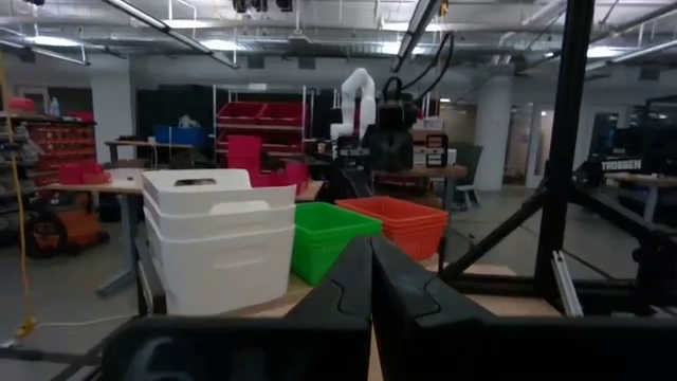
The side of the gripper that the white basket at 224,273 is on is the left.
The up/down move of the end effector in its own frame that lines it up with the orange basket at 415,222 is 15 centimeters down.
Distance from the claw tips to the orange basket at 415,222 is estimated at 38 centimeters.
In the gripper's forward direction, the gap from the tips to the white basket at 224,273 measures 20 centimeters.
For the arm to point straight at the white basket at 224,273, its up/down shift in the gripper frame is 14 centimeters down.
